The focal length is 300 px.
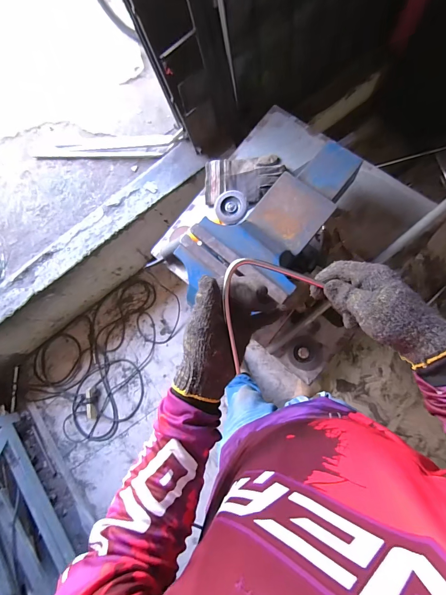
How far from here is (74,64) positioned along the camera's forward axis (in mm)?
1455

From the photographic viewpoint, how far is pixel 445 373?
30.7cm

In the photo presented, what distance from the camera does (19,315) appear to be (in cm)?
122.5

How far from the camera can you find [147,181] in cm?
115.3

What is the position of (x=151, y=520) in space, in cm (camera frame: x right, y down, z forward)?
(-7.6, 23.8, 32.0)

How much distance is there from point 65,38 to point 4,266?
3.856 feet

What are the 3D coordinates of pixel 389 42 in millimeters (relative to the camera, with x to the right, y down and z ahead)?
(651, -995, 1171)

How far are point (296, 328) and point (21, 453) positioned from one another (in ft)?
4.315

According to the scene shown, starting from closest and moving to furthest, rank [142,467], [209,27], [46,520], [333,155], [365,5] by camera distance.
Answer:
[142,467]
[333,155]
[209,27]
[365,5]
[46,520]

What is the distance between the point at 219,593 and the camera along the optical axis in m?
0.181

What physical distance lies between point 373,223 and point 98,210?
975mm

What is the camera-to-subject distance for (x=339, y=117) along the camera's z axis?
140.3cm

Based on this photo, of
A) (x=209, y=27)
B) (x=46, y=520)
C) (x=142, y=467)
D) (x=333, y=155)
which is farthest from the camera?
(x=46, y=520)

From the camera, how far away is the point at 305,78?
1.105m

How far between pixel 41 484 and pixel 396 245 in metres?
1.643

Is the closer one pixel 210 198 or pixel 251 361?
pixel 210 198

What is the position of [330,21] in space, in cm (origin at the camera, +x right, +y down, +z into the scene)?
(35.7, -91.7, 99.8)

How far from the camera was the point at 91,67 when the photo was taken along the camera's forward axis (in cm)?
143.9

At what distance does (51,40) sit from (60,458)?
2044 mm

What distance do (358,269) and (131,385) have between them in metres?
1.310

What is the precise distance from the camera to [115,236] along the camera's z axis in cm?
115.9

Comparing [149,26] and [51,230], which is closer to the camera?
[149,26]

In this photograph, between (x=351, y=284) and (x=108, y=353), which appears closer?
(x=351, y=284)
